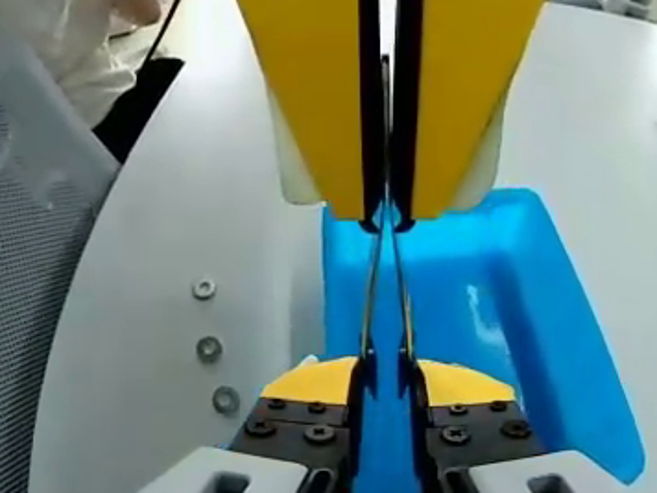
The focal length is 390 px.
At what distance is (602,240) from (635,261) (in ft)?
0.10

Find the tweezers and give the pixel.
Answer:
[403,292]

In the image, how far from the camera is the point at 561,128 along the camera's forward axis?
316mm

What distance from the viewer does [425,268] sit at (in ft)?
0.76

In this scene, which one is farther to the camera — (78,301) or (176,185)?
(176,185)

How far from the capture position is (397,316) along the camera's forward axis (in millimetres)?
216

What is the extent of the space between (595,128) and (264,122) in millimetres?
330

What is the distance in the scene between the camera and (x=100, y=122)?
0.71 meters

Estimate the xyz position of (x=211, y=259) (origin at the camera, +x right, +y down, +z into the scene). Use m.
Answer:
(-0.079, 0.010, 0.254)

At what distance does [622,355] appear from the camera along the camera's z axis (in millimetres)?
179

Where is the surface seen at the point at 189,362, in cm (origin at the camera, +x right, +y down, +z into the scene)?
(-8.1, 6.8, 20.9)

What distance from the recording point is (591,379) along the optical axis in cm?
14.1

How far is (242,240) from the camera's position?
0.858ft

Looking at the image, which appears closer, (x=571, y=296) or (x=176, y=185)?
(x=571, y=296)

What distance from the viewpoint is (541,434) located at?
16.1 cm

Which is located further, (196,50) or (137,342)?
(196,50)

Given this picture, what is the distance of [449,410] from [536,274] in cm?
14.4

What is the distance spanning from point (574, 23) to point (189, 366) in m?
0.76
